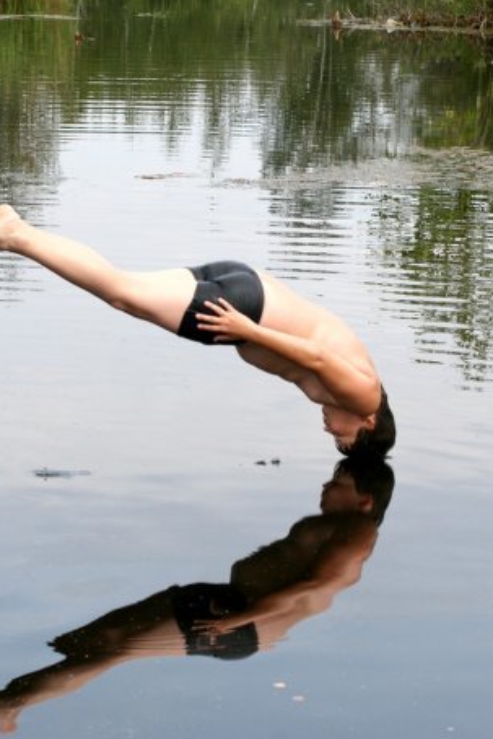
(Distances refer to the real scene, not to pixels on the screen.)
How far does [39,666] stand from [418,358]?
4783 millimetres

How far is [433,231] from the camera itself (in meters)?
14.7

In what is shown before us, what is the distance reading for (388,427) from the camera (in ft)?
28.9

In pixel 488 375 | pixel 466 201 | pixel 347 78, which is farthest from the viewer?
pixel 347 78

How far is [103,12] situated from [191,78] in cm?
1190

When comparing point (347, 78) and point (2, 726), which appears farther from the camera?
point (347, 78)

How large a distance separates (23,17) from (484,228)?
67.2ft

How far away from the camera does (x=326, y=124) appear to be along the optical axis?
21.6m

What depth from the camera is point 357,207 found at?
15916 millimetres

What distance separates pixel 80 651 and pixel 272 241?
7.71 m

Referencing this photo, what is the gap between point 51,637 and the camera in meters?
6.66

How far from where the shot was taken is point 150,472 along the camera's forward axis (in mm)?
8582

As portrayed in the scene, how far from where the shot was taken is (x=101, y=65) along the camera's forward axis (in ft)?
87.8

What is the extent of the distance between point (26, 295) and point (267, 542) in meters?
4.87

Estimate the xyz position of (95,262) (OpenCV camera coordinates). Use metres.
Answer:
(-0.62, -0.44, 7.74)

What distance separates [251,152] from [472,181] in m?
2.58

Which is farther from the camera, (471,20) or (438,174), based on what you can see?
(471,20)

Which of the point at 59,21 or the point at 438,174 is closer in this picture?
the point at 438,174

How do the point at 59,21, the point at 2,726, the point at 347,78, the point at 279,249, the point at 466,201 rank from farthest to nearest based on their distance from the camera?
the point at 59,21 → the point at 347,78 → the point at 466,201 → the point at 279,249 → the point at 2,726

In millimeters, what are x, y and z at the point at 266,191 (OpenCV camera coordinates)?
(172, -1570, 16561)

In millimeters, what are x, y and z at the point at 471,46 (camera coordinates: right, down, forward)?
(3941, -5669, 33038)

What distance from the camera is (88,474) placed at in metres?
8.50

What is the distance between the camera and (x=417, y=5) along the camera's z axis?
36993 millimetres
